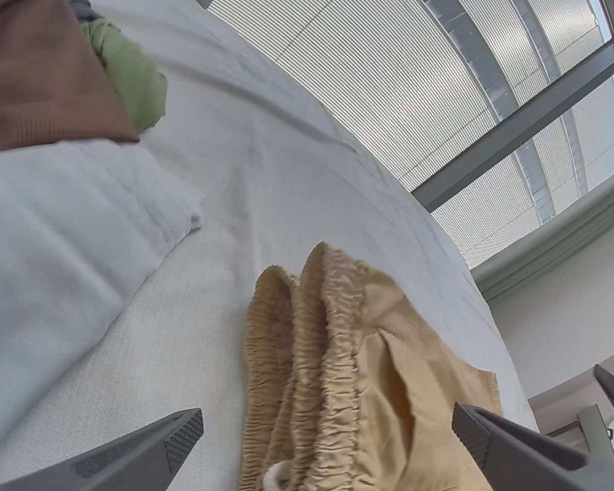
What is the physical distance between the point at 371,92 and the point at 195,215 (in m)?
1.163

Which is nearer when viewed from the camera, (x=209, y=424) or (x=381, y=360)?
(x=209, y=424)

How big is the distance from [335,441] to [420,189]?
1.507m

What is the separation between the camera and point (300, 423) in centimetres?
9.8

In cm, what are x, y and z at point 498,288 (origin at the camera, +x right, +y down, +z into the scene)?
(136.7, 28.1, 162.8)

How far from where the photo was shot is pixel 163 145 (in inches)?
8.34

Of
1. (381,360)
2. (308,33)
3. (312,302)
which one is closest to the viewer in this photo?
(312,302)

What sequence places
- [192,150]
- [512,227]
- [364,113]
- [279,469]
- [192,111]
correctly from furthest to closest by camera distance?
1. [512,227]
2. [364,113]
3. [192,111]
4. [192,150]
5. [279,469]

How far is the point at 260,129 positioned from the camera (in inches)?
14.30

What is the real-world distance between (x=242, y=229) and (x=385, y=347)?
143 millimetres

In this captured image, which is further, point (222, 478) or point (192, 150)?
point (192, 150)

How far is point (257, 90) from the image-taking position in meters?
0.465

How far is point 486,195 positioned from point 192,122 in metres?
1.576

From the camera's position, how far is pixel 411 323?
0.240 meters

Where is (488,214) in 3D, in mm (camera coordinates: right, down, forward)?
(1090, -209, 1422)

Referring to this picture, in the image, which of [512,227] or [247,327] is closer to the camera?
[247,327]

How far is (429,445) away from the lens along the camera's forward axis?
131mm

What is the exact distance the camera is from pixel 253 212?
241 millimetres

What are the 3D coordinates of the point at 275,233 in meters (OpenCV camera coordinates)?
(-0.029, -0.012, 0.246)

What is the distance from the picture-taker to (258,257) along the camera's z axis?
21.0 cm

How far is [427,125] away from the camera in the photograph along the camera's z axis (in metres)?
1.177

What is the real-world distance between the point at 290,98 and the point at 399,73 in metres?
0.680

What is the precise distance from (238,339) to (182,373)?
1.64 inches
